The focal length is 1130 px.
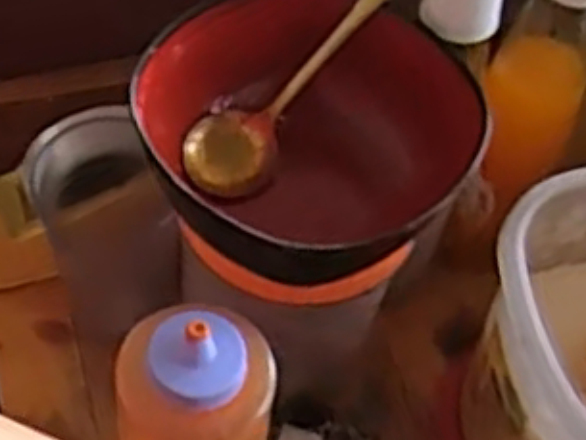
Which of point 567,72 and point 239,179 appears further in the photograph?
point 567,72

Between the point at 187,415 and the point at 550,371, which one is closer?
the point at 187,415

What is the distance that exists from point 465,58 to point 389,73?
3.9cm

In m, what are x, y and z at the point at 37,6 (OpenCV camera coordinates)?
(-0.153, -0.128, 0.672)

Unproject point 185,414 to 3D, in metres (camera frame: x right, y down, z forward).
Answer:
(-0.045, 0.081, 0.464)

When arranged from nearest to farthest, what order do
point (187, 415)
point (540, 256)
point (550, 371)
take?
point (187, 415) → point (550, 371) → point (540, 256)

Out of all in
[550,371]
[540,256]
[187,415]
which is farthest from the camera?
[540,256]

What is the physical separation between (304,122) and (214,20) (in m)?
0.07

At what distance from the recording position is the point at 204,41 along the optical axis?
555 millimetres

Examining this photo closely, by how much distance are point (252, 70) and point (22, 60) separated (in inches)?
7.79

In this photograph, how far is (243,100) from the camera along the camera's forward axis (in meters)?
0.57

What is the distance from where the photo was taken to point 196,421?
1.524 feet

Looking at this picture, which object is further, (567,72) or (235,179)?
(567,72)

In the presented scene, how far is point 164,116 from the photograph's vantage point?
0.56 m

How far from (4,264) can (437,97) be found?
30.7 centimetres

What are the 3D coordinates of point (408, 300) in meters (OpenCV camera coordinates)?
(0.076, 0.054, 0.752)

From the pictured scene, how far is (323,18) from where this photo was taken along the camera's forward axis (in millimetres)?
569

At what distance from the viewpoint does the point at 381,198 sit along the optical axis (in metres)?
0.57

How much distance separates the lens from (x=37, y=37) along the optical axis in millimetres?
691

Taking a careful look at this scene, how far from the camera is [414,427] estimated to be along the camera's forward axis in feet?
2.32

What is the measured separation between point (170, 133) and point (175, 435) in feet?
0.54

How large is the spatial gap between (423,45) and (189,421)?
0.742 feet

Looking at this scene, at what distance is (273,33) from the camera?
56.5cm
